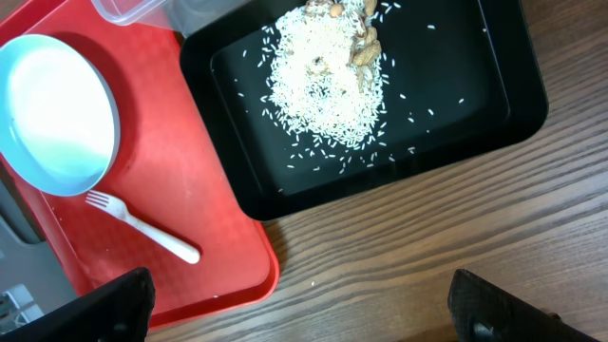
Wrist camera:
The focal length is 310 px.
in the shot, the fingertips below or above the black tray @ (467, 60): Below
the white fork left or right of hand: Left
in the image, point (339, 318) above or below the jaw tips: Below
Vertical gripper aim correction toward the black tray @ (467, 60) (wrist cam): Up
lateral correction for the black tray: Right
